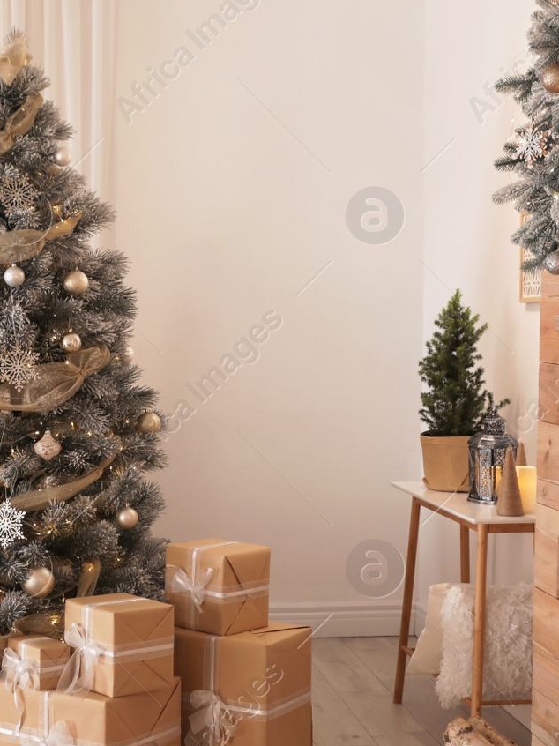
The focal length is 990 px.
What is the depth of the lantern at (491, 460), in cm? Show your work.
Opposite edges: (504, 419), (470, 500)
Actual size ~ 27.2 cm
Size in the image = sqrt((504 - 470)**2 + (500 - 419)**2) = 88 px
Distance = focal length * actual size / size in the image = 990 * 27.2 / 88 = 306.0 cm
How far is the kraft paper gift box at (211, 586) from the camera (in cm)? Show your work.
Opposite edges: (164, 586), (268, 586)
Actual size ~ 30.3 cm
Size in the image = 268 - 164 = 104 px
Distance = focal length * actual size / size in the image = 990 * 30.3 / 104 = 288.4 cm
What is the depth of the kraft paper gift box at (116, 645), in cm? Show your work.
Opposite edges: (64, 640), (173, 640)
Actual size ~ 29.1 cm
Size in the image = 173 - 64 = 109 px
Distance = focal length * actual size / size in the image = 990 * 29.1 / 109 = 264.3 cm
